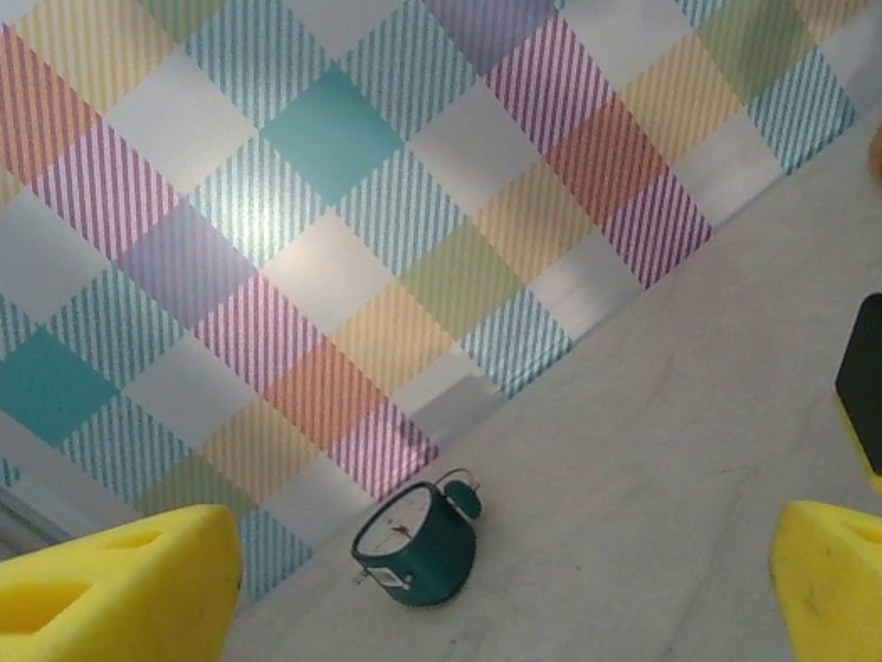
the clock at 415,545 alignment move from the gripper axis = 59 mm left / 299 mm down.
the clock at 415,545 along-axis offset from fingertips = 277 mm.
